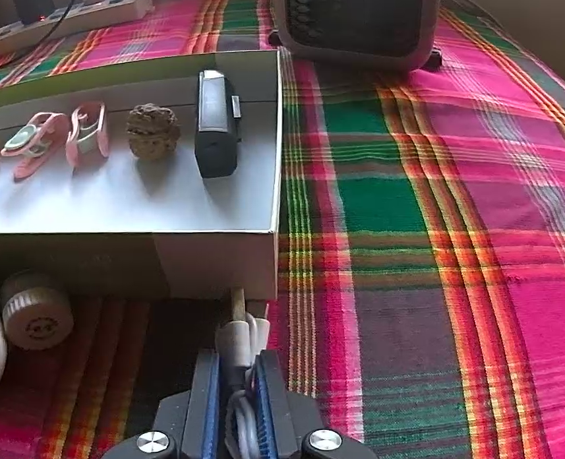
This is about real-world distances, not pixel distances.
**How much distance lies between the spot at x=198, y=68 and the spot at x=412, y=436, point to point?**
21.7 centimetres

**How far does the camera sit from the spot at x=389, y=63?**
26.7 centimetres

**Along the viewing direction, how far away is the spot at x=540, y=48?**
52.7 centimetres

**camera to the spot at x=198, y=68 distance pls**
22.6 centimetres

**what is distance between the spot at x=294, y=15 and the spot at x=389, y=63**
7.5 centimetres

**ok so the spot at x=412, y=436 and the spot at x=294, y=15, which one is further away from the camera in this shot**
the spot at x=294, y=15

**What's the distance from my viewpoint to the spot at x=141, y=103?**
24.0 centimetres

